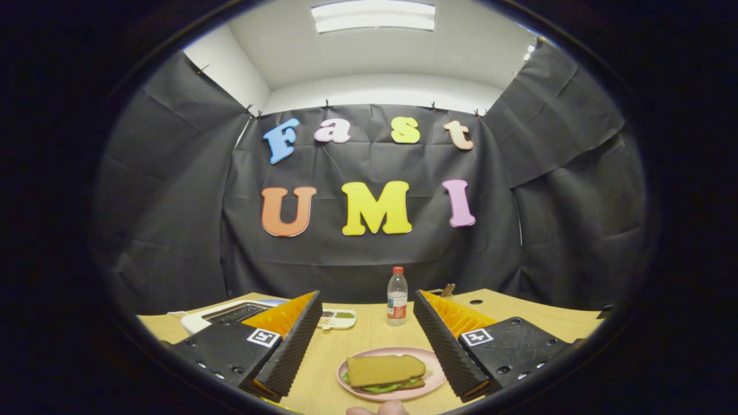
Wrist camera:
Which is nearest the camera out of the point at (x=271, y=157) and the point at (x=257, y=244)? the point at (x=257, y=244)
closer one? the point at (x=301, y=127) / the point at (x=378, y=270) the point at (x=378, y=270)
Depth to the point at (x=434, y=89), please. 148.6 cm
